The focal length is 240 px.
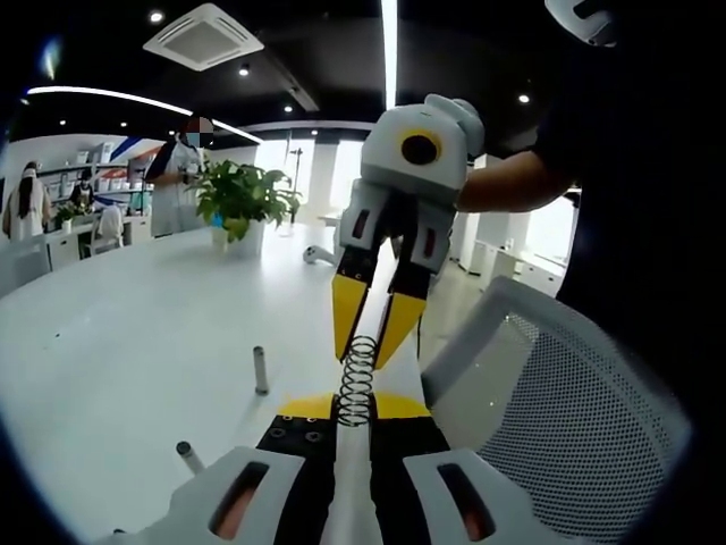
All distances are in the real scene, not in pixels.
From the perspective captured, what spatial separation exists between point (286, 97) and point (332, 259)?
14.546 feet

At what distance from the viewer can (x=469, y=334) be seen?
27.0 cm

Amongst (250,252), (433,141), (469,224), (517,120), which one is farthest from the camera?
(469,224)

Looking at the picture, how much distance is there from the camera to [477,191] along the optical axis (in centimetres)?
28.6

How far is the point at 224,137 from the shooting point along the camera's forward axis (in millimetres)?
4510

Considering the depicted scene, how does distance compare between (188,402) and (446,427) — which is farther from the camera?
(446,427)

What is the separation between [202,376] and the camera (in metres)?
0.224

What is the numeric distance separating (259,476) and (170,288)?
1.796ft

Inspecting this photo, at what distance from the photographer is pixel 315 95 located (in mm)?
3393

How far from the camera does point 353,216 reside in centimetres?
16.2

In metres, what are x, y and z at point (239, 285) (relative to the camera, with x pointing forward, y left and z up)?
(0.504, 0.275, -0.009)

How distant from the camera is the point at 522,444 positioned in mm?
136

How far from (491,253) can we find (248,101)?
5379mm

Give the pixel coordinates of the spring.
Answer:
(357,382)

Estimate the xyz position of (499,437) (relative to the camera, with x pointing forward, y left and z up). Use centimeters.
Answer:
(16.4, -13.4, -14.9)

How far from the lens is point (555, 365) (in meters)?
0.158

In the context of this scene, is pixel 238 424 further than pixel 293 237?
No

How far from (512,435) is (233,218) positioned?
0.802 meters
